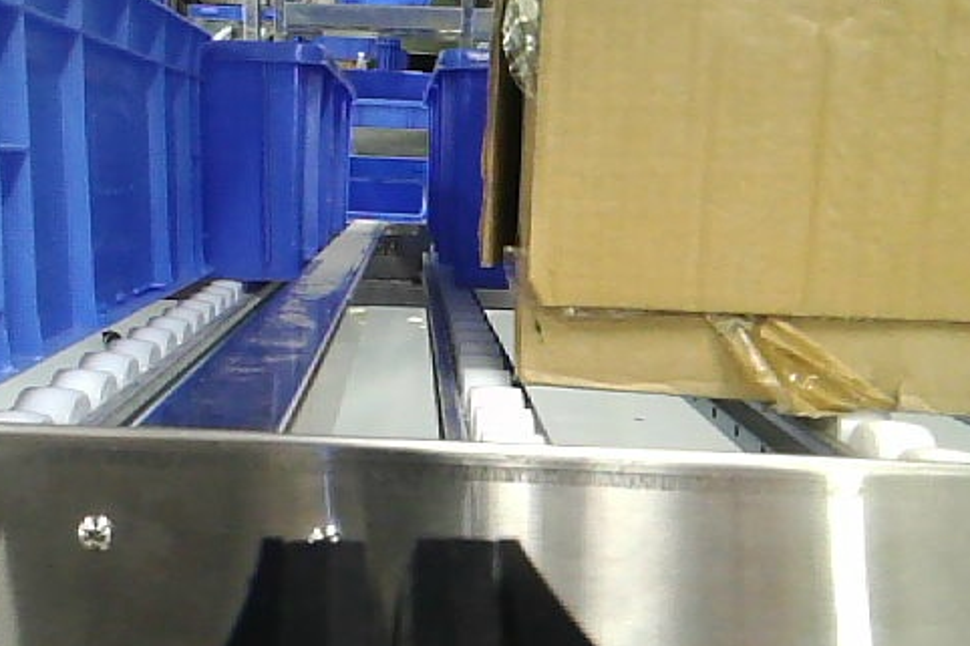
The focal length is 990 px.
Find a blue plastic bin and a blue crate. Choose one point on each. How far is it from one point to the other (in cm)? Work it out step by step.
Blue plastic bin: pixel (459, 87), depth ≈ 71.3 cm
Blue crate: pixel (276, 101), depth ≈ 70.2 cm
Gap across the image ≈ 13.1 cm
Depth gap = 71.3 - 70.2 = 1.1 cm
Distance = √(gap across the image² + depth gap²) = √(13.1² + 1.1²) = 13.1 cm
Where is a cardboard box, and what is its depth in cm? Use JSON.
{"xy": [777, 117], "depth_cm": 37.9}
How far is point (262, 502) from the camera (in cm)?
23.8
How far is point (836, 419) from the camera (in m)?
0.395
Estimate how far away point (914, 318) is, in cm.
38.4
